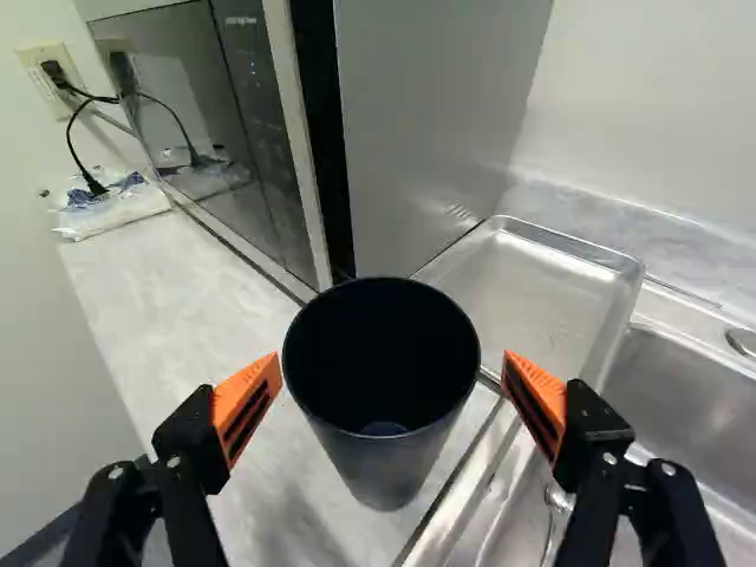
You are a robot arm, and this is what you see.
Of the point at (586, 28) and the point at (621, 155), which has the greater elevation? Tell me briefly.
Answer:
Of the point at (586, 28) and the point at (621, 155), the point at (586, 28) is higher.
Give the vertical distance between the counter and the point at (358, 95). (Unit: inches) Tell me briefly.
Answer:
Relative to the counter, the height of the point at (358, 95) is 9.1 inches.
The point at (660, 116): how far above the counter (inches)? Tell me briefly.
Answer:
Measured up from the counter, the point at (660, 116) is at 7.0 inches.
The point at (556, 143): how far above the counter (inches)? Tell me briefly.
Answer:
Measured up from the counter, the point at (556, 143) is at 4.7 inches.
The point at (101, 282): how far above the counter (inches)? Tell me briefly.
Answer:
Relative to the counter, the height of the point at (101, 282) is 0.0 inches.
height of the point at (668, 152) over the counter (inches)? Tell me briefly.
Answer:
Measured up from the counter, the point at (668, 152) is at 5.5 inches.
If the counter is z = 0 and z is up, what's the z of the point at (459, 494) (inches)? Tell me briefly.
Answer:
Relative to the counter, the height of the point at (459, 494) is 0.0 inches.
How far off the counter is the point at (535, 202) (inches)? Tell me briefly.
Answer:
Measured up from the counter, the point at (535, 202) is at 1.3 inches.
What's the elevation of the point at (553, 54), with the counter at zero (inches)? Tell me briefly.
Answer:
The point at (553, 54) is 9.0 inches above the counter.
